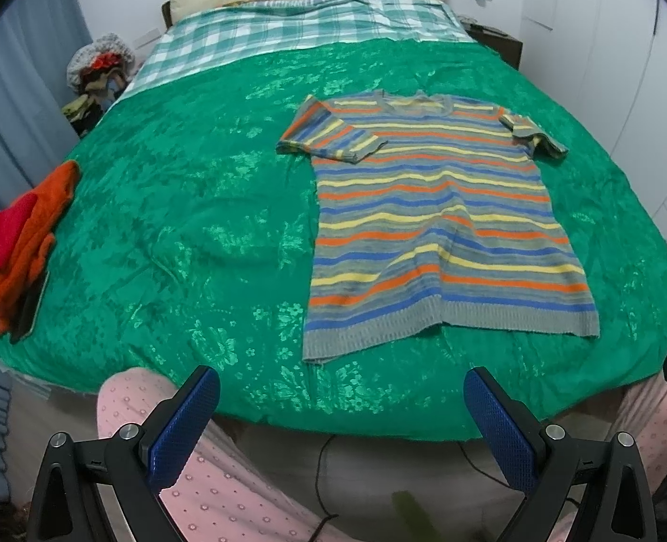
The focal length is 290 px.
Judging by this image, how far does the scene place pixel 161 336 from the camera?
0.987ft

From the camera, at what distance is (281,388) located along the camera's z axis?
0.272 m

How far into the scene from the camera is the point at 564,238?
32.1 cm

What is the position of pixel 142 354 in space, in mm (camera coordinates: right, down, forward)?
(-231, 98, 289)

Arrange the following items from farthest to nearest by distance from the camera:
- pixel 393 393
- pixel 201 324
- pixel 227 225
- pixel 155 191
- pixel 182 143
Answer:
pixel 182 143
pixel 155 191
pixel 227 225
pixel 201 324
pixel 393 393

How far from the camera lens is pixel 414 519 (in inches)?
19.72

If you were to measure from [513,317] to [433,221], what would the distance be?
0.485ft

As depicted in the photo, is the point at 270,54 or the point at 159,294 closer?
the point at 159,294

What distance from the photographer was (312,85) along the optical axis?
64.6cm

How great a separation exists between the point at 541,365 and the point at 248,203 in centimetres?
44.0

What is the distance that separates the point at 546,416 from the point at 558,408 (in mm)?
18

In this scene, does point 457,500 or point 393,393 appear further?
point 457,500

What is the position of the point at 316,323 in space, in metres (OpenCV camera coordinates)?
(-0.017, 0.054, 0.296)

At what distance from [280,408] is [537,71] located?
230.4 cm

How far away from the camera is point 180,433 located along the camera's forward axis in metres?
0.076

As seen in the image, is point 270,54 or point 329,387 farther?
point 270,54

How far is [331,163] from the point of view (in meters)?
0.442

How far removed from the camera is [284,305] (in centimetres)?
31.5

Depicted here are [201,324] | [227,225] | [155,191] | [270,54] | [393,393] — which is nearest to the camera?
[393,393]

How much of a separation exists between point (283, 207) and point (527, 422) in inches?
15.03

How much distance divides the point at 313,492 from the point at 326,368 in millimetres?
539

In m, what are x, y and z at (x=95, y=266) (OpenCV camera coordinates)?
(-0.431, -0.015, 0.400)

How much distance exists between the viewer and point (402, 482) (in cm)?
56.2
